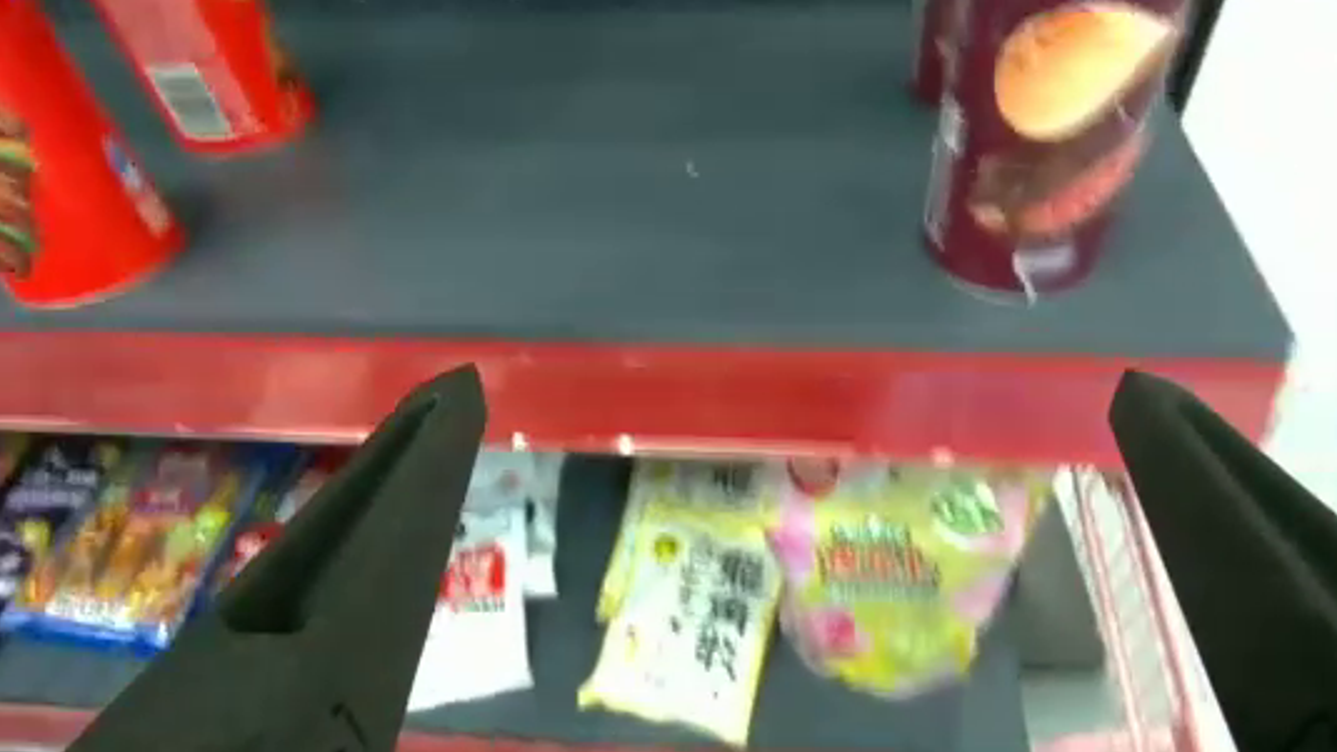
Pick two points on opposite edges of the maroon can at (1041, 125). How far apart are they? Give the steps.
Real span ≈ 6.0 cm
Endpoints: (942, 110), (1144, 141)
Span in the image = sqrt((1144 - 942)^2 + (141 - 110)^2) = 204 px
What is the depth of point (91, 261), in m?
0.308
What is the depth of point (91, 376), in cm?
31.9
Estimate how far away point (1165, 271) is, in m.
0.292
